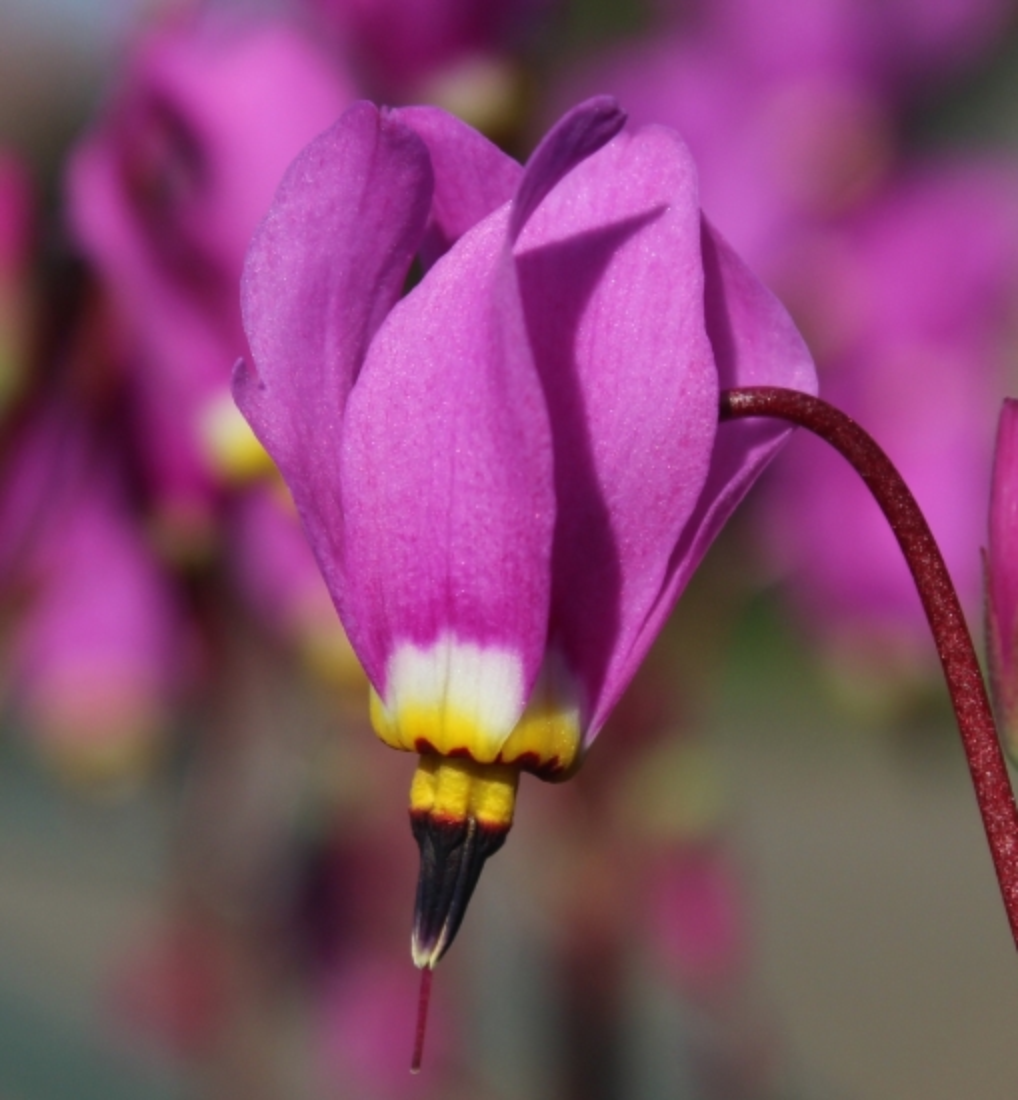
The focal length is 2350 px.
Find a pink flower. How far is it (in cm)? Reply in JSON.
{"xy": [505, 411], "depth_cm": 7.0}
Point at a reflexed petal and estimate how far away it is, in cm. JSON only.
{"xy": [621, 393], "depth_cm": 7.2}
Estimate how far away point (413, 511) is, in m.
0.07
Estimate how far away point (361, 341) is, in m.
0.07
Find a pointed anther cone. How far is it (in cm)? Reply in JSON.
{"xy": [455, 843], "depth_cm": 7.3}
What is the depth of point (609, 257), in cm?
7.2
